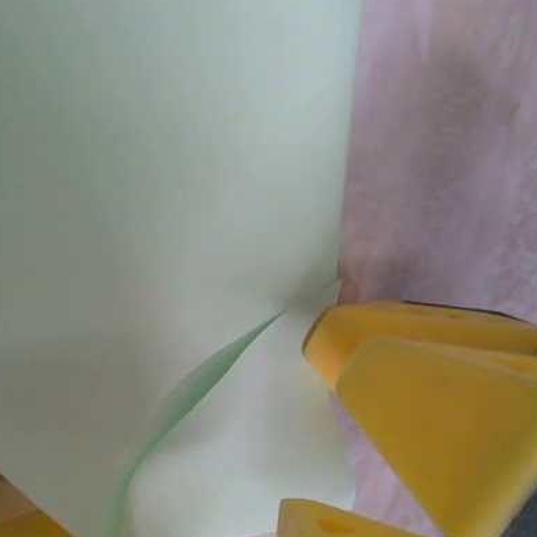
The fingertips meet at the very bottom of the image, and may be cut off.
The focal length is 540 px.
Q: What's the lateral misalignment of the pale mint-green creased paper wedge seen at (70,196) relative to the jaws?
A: Left 1.8 cm
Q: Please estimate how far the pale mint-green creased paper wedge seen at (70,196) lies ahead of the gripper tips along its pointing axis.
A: 0.8 cm
